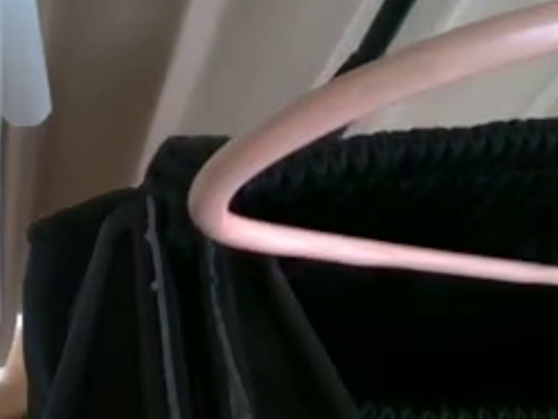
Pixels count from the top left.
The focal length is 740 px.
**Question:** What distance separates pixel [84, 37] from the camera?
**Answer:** approx. 759mm

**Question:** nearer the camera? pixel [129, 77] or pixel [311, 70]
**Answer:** pixel [129, 77]

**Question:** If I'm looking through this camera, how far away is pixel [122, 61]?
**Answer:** approx. 797mm

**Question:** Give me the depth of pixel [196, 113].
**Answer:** approx. 912mm

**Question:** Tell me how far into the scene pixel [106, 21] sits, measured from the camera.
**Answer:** approx. 746mm

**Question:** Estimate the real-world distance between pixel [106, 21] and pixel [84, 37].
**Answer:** approx. 32mm

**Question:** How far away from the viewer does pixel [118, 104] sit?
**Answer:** approx. 848mm

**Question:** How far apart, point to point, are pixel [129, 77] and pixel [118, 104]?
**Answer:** approx. 44mm

